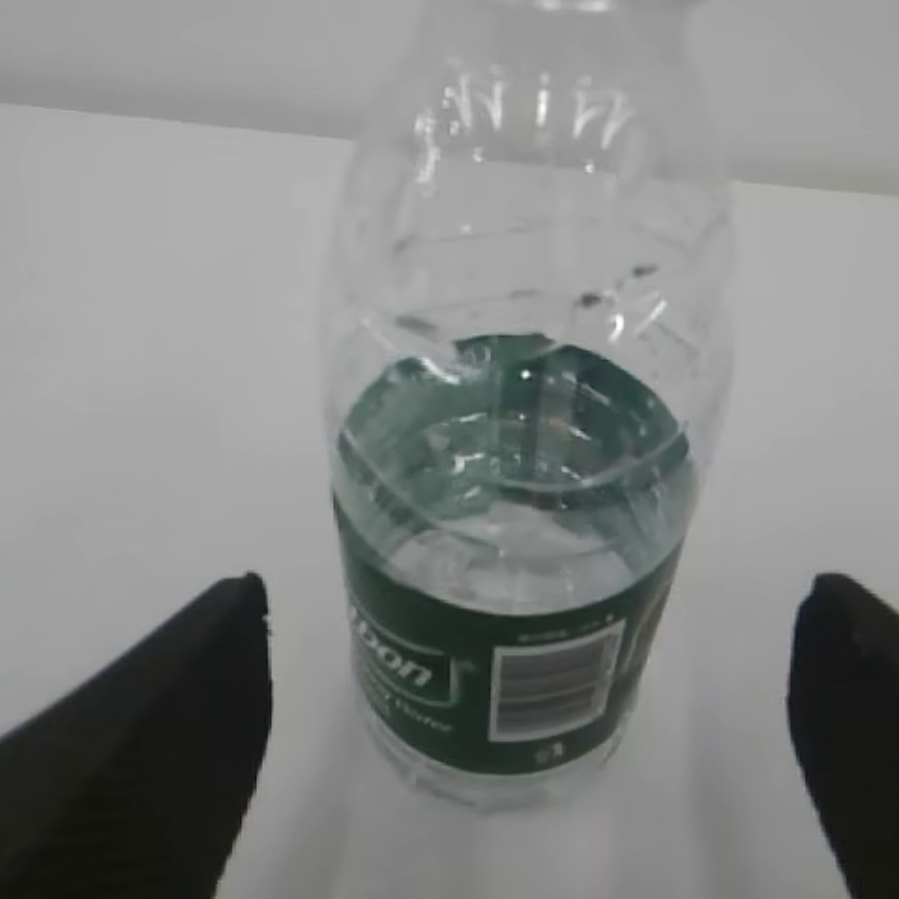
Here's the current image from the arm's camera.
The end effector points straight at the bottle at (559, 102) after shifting 18 mm right and 36 mm up.
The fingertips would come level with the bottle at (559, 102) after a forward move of 281 mm.
